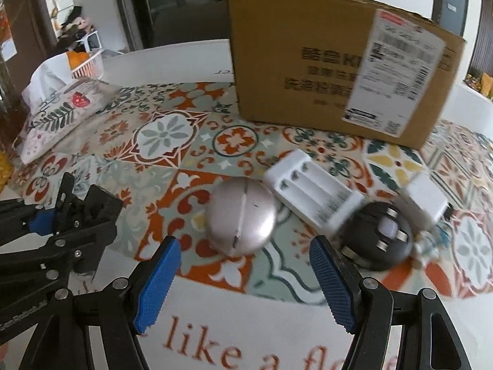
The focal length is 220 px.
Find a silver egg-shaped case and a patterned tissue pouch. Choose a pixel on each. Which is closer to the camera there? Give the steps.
Silver egg-shaped case: at (240, 216), depth ≈ 14.6 cm
Patterned tissue pouch: at (61, 113), depth ≈ 27.0 cm
Comparison: 14.6 < 27.0
Closer to the camera: silver egg-shaped case
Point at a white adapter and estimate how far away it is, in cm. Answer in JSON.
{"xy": [424, 201], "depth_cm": 13.6}
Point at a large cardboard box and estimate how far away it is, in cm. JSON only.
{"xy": [335, 66], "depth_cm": 17.1}
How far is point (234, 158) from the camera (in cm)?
22.1
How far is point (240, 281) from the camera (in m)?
0.145
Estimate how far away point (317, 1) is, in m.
0.127
